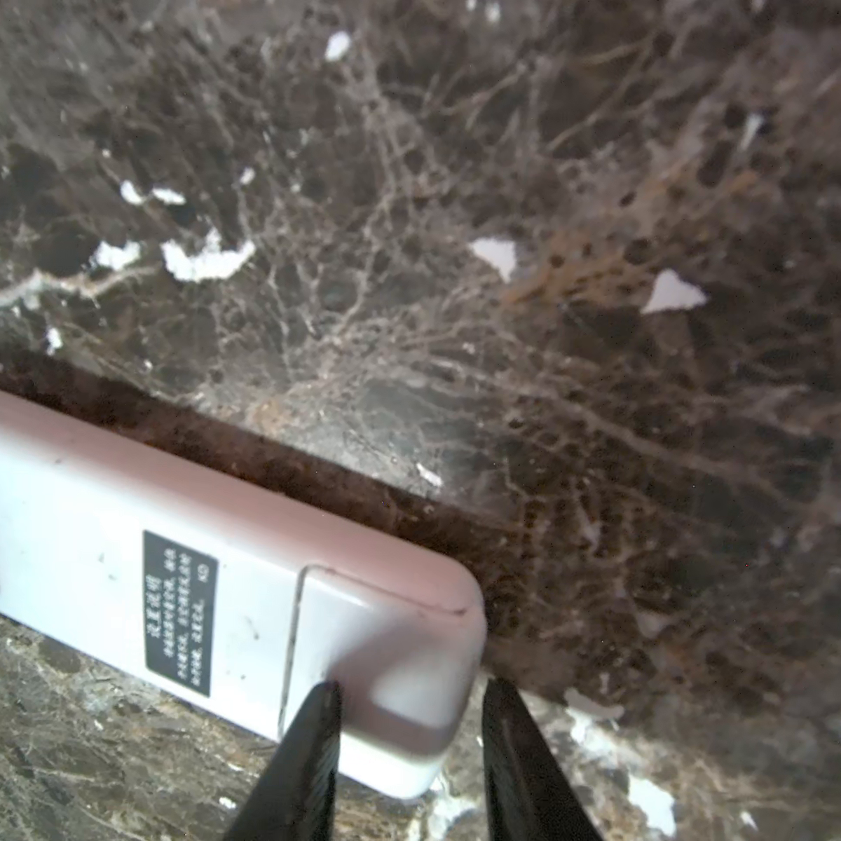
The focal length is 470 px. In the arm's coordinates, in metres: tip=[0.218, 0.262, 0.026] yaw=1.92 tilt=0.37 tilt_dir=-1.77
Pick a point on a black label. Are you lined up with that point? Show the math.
Black label: pixel (177, 570)
Going straight down, the gripper lands at: (402, 707)
Offset right in the picture ~ -0.046 m
Offset up in the picture ~ 0.024 m
Picture right, in the arm's axes = (cos(yaw), sin(yaw)) = (cos(1.92), sin(1.92)) = (-0.342, 0.940)
Picture up, in the arm's axes = (-sin(yaw), cos(yaw)) = (-0.940, -0.342)
Move = offset right * picture right + offset up * picture up = -0.046 * (-0.342, 0.940) + 0.024 * (-0.940, -0.342) = (-0.007, -0.051) m
New position = tip + move = (0.218, 0.262) + (-0.007, -0.051) = (0.211, 0.211) m
Length of the move = sqrt((-0.007)**2 + (-0.051)**2) = 0.051 m
Lined up (within 0.02 m)? 0.051 >= 0.02, so no
